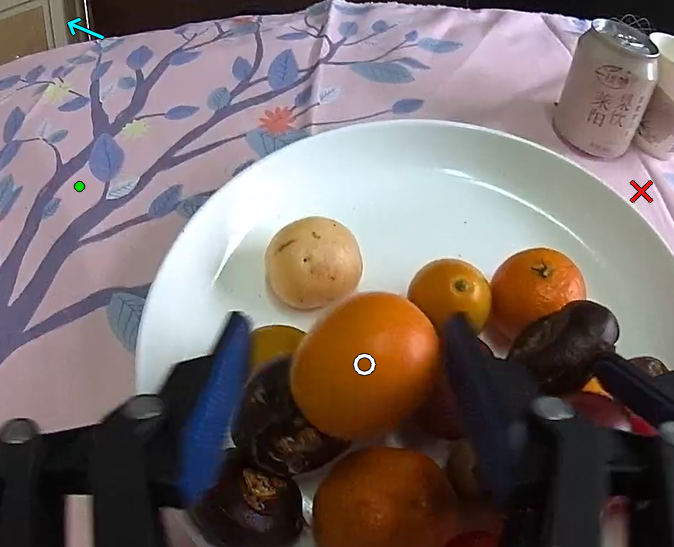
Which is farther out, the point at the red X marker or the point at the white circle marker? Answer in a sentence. Depth comparison of the point at the red X marker and the point at the white circle marker: the farther is the point at the red X marker.
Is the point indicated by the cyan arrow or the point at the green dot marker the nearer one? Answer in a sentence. When the point indicated by the cyan arrow and the point at the green dot marker are compared by distance to the camera, the closer is the point at the green dot marker.
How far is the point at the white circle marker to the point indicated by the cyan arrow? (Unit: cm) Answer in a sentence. The vector from the point at the white circle marker to the point indicated by the cyan arrow has a length of 104.2 cm.
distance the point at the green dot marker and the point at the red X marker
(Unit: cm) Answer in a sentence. The 3D distance between the point at the green dot marker and the point at the red X marker comes to 39.0 cm.
